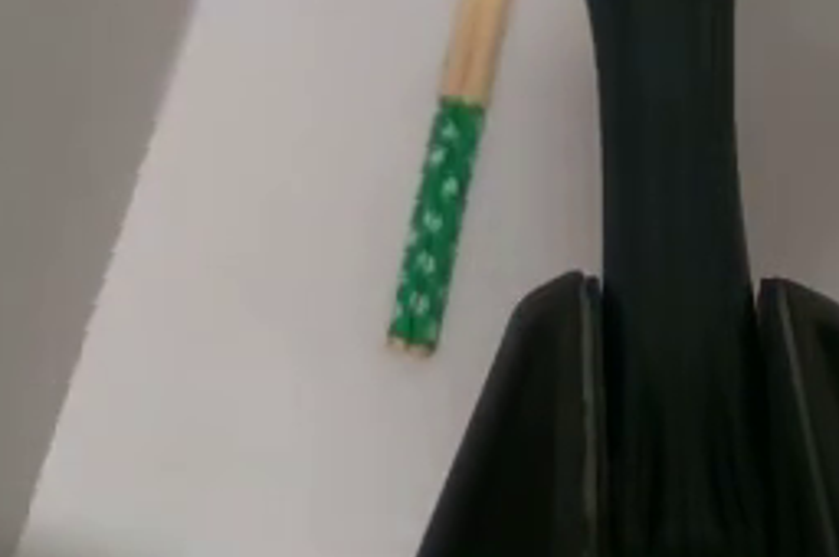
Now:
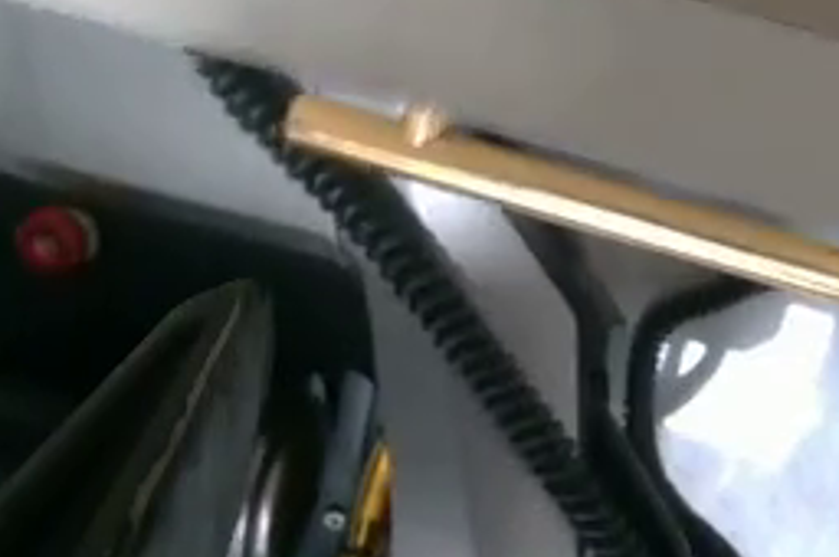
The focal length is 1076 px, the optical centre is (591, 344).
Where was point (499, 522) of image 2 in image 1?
out of view
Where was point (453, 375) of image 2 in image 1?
out of view
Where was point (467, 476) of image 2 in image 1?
out of view
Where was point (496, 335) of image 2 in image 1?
out of view
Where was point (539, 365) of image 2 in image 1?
out of view
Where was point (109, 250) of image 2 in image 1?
out of view
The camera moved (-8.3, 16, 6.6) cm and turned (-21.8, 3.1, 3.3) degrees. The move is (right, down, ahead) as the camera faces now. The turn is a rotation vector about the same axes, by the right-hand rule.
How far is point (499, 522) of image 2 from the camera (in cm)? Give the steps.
Match in image 1: out of view, so can't triangulate
Estimated depth ≈ 48.4 cm
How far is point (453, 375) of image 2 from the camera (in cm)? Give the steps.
Match in image 1: out of view, so can't triangulate
Estimated depth ≈ 45.4 cm
